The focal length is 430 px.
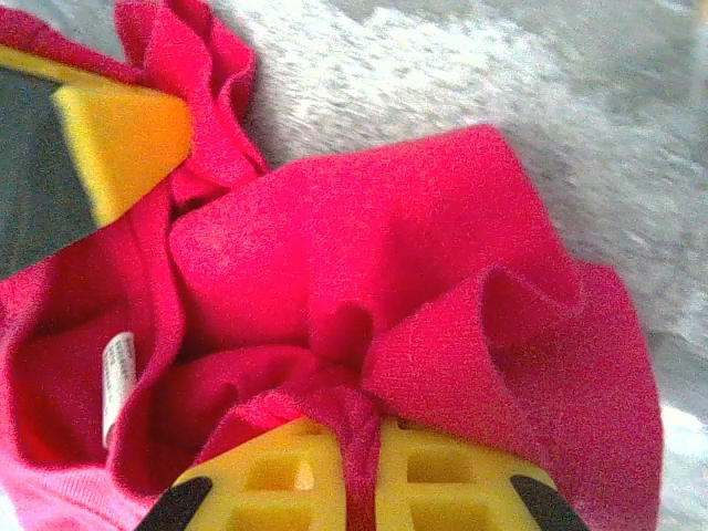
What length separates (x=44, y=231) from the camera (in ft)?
0.339

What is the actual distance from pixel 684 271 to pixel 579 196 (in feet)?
0.073

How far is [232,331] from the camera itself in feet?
0.374

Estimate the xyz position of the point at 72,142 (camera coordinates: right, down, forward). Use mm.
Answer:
(-65, -28, 98)

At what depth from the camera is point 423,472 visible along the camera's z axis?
73 mm

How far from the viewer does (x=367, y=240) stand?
86 mm

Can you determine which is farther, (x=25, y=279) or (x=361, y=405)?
(x=25, y=279)

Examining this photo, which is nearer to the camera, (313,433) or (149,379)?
(313,433)

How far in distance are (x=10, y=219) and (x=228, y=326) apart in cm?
5.5

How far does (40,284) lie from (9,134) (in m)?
0.043

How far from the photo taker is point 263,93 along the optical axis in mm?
117

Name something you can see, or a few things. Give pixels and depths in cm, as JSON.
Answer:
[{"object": "small white tag", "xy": [118, 385], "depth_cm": 11.1}]

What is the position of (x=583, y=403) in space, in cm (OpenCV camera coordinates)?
(4.2, 2.5, 7.9)

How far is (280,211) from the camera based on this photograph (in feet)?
0.326

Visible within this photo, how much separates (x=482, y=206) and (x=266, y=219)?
49mm

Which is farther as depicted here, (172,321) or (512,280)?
(172,321)

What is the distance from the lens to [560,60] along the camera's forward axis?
78 mm

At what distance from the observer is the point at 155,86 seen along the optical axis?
0.117 m
